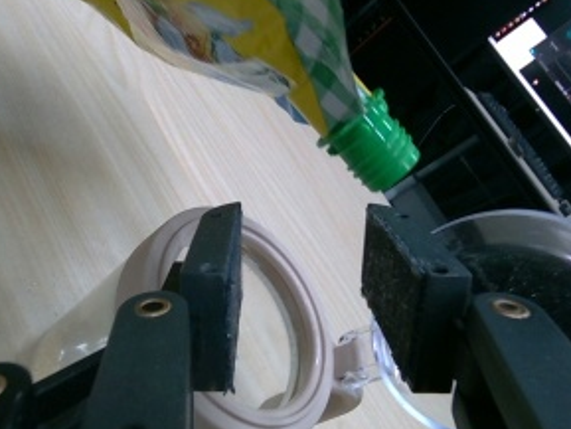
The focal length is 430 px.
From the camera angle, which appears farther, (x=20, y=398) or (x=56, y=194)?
(x=56, y=194)

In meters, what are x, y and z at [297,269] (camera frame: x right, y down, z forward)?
(0.005, 0.022, 0.170)

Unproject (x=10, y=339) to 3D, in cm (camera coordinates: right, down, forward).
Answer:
(-11.2, 5.1, 16.8)

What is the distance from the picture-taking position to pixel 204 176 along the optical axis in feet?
1.058

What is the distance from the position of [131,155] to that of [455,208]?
6.226ft

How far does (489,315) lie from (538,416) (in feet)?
0.067

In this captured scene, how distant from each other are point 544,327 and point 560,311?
0.092m

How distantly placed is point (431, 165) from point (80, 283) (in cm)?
163.5

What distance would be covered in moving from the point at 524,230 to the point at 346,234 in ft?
0.964

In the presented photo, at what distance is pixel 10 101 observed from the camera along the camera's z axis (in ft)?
0.755

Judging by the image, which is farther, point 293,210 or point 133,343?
point 293,210

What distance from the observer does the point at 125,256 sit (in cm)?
23.2

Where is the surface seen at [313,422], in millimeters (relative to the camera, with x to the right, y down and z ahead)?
(9, 65, 135)

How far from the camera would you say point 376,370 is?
153 millimetres

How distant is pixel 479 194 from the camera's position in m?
1.917

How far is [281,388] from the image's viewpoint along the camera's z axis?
264 millimetres

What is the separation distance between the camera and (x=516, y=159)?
1.254 m

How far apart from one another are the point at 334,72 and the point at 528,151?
1638 mm

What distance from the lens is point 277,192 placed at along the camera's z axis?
389mm

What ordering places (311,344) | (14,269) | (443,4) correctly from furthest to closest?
(443,4)
(14,269)
(311,344)

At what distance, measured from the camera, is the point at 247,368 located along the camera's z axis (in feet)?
0.828

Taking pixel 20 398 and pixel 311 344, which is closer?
pixel 20 398

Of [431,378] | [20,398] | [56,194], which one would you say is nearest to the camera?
[20,398]
